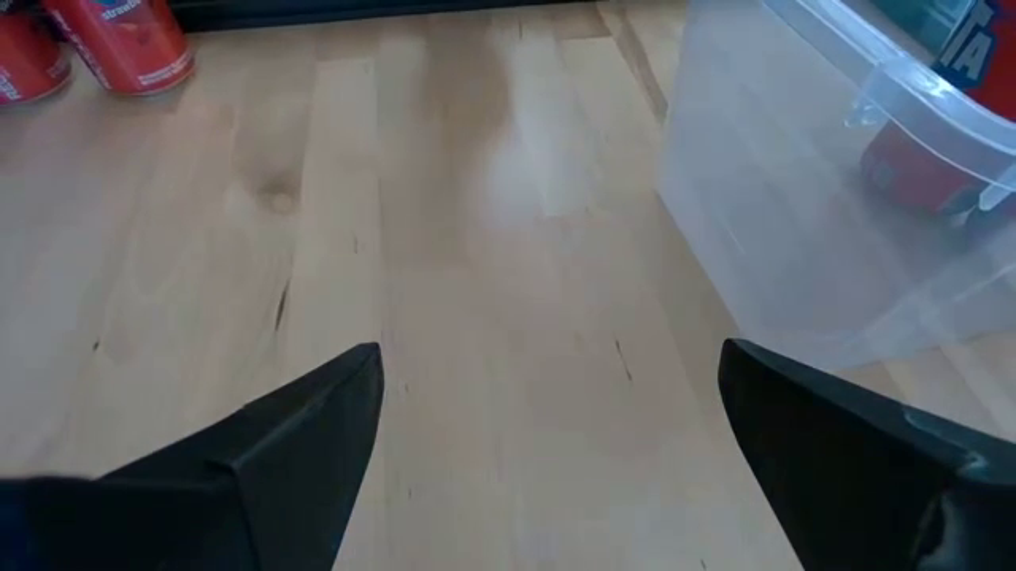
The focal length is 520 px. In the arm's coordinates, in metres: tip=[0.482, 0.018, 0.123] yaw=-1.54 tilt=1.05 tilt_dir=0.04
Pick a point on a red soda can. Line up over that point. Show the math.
Red soda can: pixel (34, 61)
Spot straight below the gripper: (537, 530)
Error right in the picture ~ -0.330 m
Error up in the picture ~ 0.283 m
Picture right, in the arm's axes = (cos(yaw), sin(yaw)) = (cos(-1.54), sin(-1.54)) = (0.031, -1.000)
Picture up, in the arm's axes = (-sin(yaw), cos(yaw)) = (1.000, 0.031)
Move = error right * picture right + error up * picture up = -0.330 * (0.031, -1.000) + 0.283 * (1.000, 0.031) = (0.273, 0.339) m
New position = tip + move = (0.482, 0.018) + (0.273, 0.339) = (0.755, 0.357) m
Length of the move = sqrt(0.273**2 + 0.339**2) = 0.435 m
Lined up before the move (within 0.02 m)? 0.435 >= 0.02, so no
